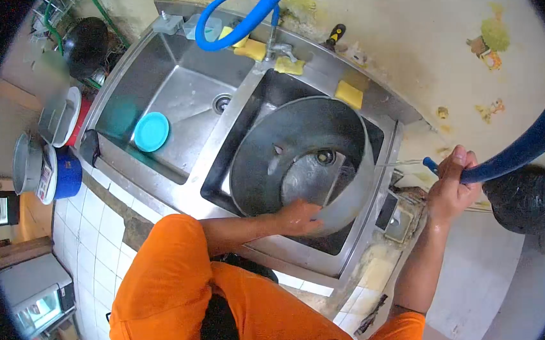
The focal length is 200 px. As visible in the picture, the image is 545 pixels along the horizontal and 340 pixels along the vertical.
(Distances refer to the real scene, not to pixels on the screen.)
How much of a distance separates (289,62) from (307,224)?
0.541m

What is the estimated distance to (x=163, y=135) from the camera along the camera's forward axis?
830 millimetres

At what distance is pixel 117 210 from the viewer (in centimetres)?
127.2

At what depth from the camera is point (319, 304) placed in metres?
1.405

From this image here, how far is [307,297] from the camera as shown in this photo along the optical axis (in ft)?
4.625

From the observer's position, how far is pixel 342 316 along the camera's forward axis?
1430 mm

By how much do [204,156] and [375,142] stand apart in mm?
603

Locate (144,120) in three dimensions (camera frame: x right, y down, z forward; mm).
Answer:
(-655, -254, 827)

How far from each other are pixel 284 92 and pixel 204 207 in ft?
2.035

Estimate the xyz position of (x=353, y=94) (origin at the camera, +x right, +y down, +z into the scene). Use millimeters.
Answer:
(293, -280, 641)

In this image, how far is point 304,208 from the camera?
42.7 cm

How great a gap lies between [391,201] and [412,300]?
3.882ft

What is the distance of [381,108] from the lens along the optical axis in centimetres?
65.3

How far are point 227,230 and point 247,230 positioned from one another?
1.61 inches

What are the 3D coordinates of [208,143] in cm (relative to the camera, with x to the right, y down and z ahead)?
(-19.9, -8.1, 58.5)

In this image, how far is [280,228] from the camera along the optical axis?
16.25 inches

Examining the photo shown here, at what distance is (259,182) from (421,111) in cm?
70.2

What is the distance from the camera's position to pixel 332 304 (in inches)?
56.46
